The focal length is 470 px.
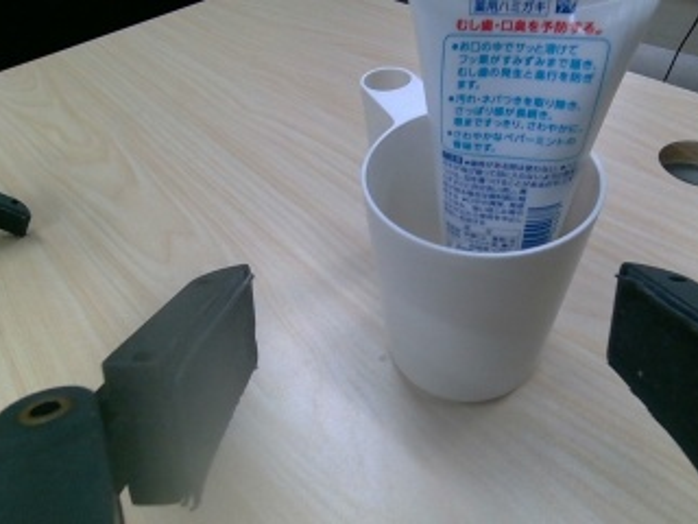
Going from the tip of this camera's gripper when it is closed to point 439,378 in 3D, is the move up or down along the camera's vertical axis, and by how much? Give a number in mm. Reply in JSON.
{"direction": "down", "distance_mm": 37}

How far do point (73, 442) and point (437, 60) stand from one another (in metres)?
0.117

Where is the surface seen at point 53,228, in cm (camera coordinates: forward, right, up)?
(31.5, -18.6, 2.1)

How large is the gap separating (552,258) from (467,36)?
6.3 cm

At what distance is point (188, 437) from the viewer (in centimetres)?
7.1

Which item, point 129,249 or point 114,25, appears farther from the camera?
point 114,25

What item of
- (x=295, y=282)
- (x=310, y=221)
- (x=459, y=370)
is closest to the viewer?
(x=459, y=370)

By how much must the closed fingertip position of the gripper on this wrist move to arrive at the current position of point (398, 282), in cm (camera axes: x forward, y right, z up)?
(4.2, -0.2, 0.2)

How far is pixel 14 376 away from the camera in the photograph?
0.240 meters

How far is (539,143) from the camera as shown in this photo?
5.05 inches

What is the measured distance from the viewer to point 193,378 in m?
0.072

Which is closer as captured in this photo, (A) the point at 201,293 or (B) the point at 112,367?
(B) the point at 112,367

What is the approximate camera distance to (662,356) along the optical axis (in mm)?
78

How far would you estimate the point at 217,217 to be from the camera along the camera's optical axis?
0.300 meters

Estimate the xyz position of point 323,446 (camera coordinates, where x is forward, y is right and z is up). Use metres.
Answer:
(0.192, -0.010, -0.074)

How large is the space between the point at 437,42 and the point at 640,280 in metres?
0.080

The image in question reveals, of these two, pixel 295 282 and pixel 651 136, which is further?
pixel 651 136

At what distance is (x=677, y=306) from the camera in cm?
7.4

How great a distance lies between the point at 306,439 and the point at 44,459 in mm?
149

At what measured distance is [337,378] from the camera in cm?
21.2

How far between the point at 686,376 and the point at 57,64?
0.585 metres

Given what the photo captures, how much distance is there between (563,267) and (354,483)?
113 mm

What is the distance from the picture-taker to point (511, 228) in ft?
0.487

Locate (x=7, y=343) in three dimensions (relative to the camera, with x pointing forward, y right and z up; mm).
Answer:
(255, -173, -42)

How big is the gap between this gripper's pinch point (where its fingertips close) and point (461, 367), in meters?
0.071

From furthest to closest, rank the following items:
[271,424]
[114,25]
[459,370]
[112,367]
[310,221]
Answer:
[114,25] > [310,221] > [271,424] > [459,370] > [112,367]

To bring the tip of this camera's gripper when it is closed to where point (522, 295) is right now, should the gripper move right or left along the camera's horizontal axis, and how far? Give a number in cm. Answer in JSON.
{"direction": "right", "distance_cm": 3.3}
